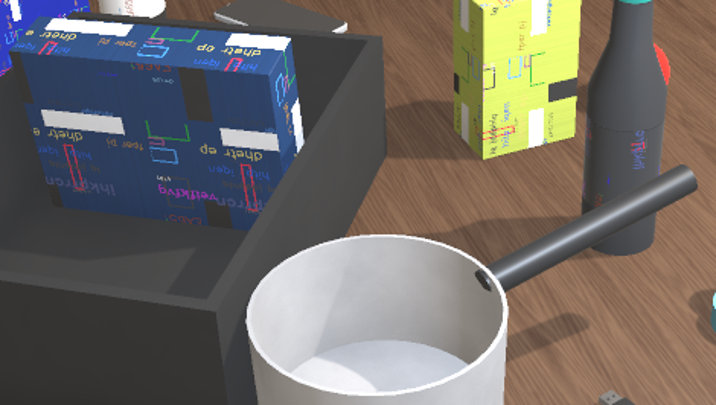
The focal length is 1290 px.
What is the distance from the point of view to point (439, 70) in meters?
1.32

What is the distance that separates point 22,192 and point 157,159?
14.8 cm

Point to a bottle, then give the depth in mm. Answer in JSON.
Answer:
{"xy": [625, 110], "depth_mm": 967}

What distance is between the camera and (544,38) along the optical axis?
113.0cm

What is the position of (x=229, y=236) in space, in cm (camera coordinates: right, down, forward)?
(-10.8, 2.9, 108.2)

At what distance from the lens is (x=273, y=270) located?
881 millimetres

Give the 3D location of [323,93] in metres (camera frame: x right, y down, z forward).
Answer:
(-0.031, -0.098, 1.161)

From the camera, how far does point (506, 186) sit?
3.718 ft

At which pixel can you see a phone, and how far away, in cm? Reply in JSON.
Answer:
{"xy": [276, 15], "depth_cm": 143.7}

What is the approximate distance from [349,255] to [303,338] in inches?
2.78

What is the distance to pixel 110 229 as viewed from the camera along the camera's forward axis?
1.10 meters

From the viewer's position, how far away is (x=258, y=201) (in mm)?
1063

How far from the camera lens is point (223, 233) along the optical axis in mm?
1086

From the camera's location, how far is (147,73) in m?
1.01
